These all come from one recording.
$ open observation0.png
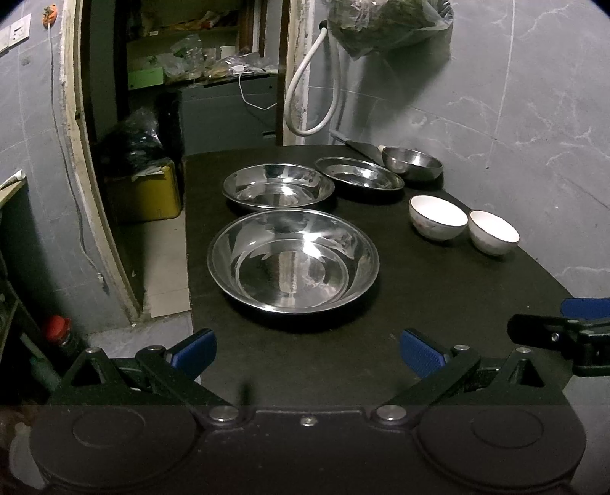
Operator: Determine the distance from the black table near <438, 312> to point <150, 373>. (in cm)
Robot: 26.6cm.
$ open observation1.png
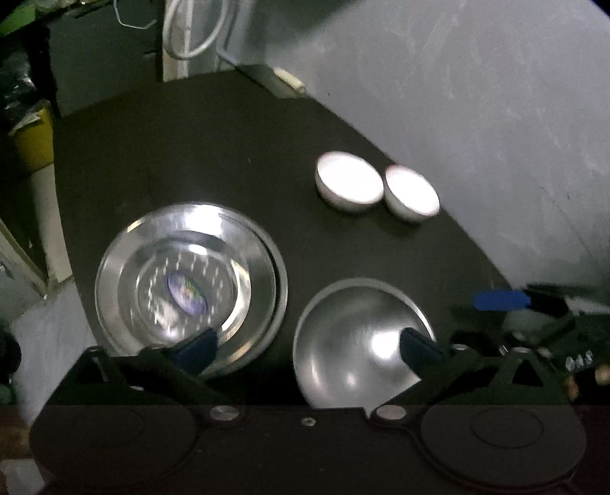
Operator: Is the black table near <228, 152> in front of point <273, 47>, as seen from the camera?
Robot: Yes.
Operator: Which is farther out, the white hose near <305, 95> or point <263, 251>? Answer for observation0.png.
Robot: The white hose near <305, 95>.
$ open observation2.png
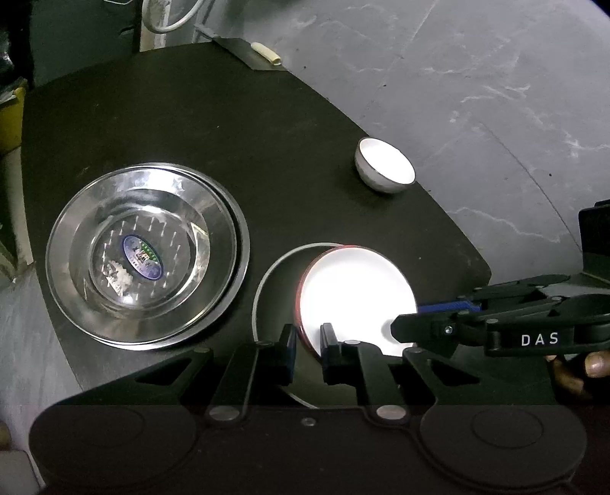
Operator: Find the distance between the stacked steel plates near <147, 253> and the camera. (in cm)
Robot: 20.9cm.
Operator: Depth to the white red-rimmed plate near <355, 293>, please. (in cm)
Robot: 19.4cm.
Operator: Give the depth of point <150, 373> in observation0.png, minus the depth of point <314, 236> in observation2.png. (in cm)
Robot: -21.7cm.
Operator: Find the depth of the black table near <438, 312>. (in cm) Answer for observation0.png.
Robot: 26.8cm.
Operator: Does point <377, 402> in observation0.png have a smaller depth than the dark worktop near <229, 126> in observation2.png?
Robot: Yes.
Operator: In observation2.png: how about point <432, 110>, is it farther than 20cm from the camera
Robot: Yes.
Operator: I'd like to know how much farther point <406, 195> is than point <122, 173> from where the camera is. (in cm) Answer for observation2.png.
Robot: 18.3cm.
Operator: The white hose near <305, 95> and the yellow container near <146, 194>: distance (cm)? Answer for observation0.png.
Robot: 123.9cm.
